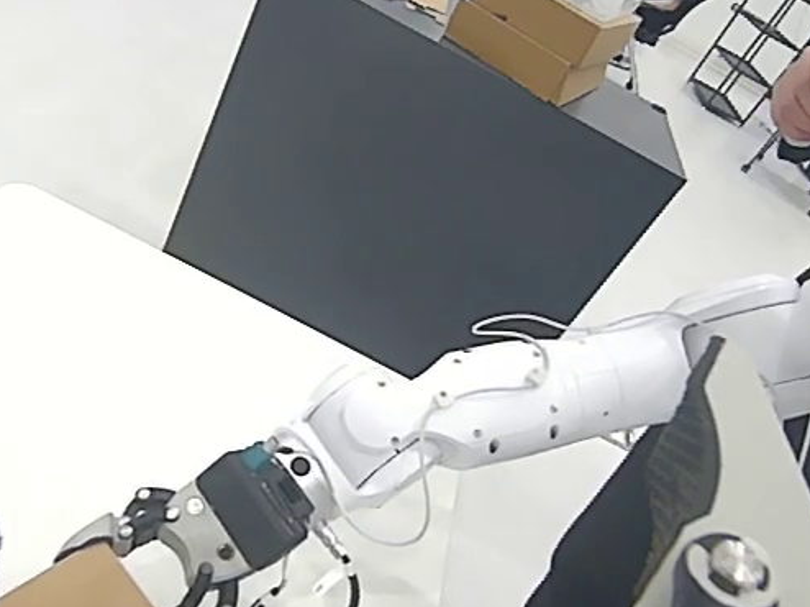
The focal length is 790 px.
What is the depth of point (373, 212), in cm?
134.8
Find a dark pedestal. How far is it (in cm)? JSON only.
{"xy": [379, 187], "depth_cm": 132.1}
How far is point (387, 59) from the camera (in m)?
1.218
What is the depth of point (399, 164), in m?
1.291
